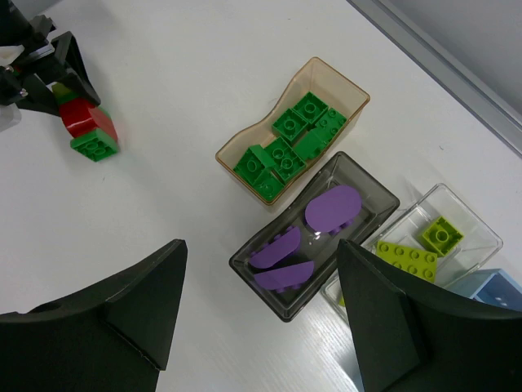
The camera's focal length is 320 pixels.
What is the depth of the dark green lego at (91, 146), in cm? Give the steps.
Physical size: about 3.9 cm
Edge pixels: (79, 152), (111, 138)
Size in pixels = sqrt((111 - 79)^2 + (152 - 138)^2) = 35 px
Distance from the camera = focal length * physical size / size in pixels = 320 * 3.9 / 35 = 35.7 cm
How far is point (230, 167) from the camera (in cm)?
36.2
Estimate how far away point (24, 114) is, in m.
0.433
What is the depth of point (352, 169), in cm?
33.0
